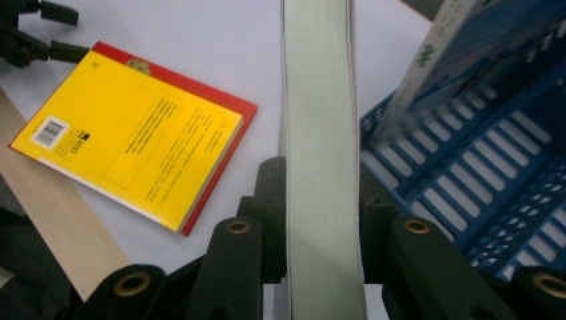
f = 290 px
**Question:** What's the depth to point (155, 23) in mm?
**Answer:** 416 millimeters

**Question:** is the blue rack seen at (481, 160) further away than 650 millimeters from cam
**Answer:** Nope

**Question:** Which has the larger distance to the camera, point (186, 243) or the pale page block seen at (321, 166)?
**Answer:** Point (186, 243)

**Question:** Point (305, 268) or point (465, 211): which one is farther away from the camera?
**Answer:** Point (465, 211)

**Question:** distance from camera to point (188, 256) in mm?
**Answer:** 311 millimeters

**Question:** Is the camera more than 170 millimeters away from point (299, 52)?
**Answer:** Nope

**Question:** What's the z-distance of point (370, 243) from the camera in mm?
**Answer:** 78 millimeters

